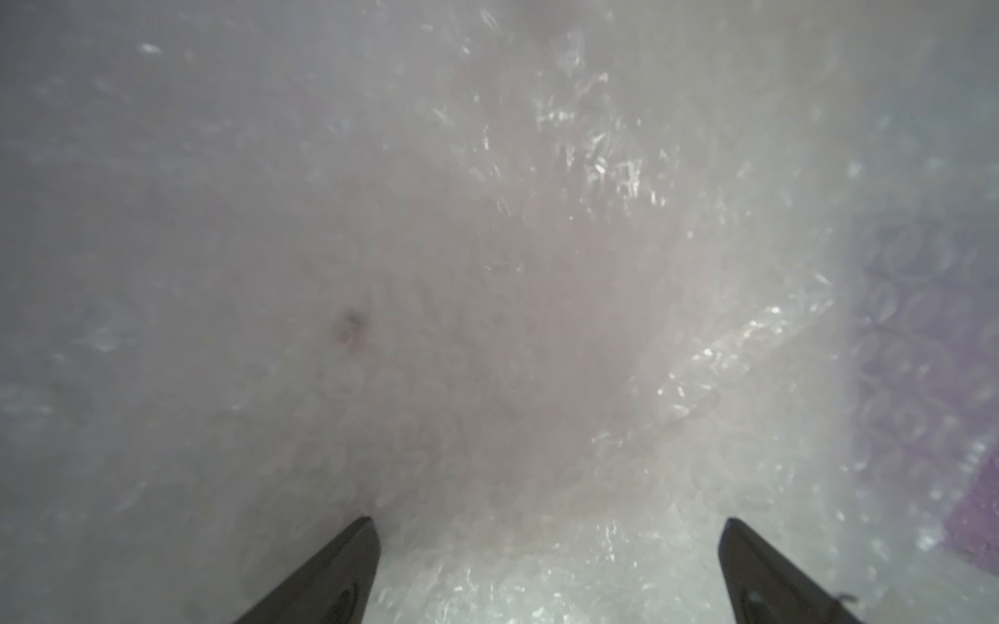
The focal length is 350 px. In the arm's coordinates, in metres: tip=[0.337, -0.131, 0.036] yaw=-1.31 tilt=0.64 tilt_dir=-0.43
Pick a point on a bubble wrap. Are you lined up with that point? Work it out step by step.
Bubble wrap: at (549, 282)
Where the gripper would land if it went straight down: (495, 497)
Gap right in the image: about 0.018 m
Gap up in the image: about 0.063 m
Image right, in the arm's axes = (cos(yaw), sin(yaw)) = (cos(-1.31), sin(-1.31)) = (0.258, -0.966)
Image up, in the arm's axes = (-sin(yaw), cos(yaw)) = (0.966, 0.258)
Move = gap right * image right + gap up * image up = 0.018 * (0.258, -0.966) + 0.063 * (0.966, 0.258) = (0.066, -0.001) m
Target = tip + move = (0.337, -0.131) + (0.066, -0.001) = (0.403, -0.132) m
Distance to move = sqrt(0.066^2 + (-0.001)^2) = 0.066 m
Lined up (within 0.02 m)? 0.066 >= 0.02, so no
